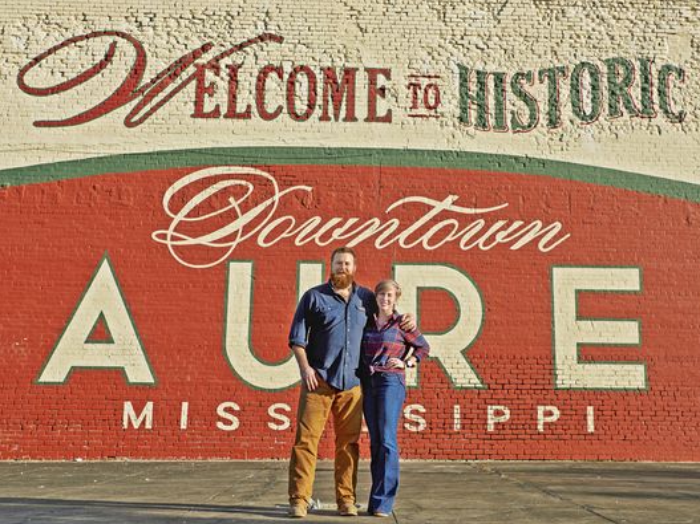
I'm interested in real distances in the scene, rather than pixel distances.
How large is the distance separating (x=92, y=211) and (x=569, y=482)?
6567 mm

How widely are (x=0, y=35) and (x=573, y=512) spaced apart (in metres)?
9.47

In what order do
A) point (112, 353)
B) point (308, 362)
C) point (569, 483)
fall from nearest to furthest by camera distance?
point (308, 362), point (569, 483), point (112, 353)

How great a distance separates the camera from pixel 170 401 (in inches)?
372

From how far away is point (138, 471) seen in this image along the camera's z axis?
8.09 metres

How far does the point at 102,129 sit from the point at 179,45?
5.15 ft

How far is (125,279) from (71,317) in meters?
0.81

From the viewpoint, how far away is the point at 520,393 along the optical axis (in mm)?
9629

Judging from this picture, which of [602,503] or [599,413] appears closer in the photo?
[602,503]

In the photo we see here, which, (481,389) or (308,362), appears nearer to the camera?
(308,362)

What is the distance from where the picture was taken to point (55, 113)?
10243 mm

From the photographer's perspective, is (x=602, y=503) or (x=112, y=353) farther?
(x=112, y=353)

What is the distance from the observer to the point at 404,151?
10314mm

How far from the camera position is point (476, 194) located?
10215 millimetres

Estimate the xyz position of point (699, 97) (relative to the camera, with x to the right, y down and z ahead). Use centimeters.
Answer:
(476, -224, 1062)

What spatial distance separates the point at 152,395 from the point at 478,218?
4710 millimetres

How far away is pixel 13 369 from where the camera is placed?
9.44 m

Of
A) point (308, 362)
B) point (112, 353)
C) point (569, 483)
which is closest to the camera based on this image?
point (308, 362)

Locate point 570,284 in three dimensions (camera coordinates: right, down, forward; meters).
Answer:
(2.82, 0.29, 9.95)

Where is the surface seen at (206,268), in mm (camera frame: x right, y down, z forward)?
(-1832, 85, 9874)

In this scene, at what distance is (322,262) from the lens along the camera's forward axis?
9934mm

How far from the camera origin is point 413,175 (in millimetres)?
10248

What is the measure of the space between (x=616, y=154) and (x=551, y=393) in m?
3.33
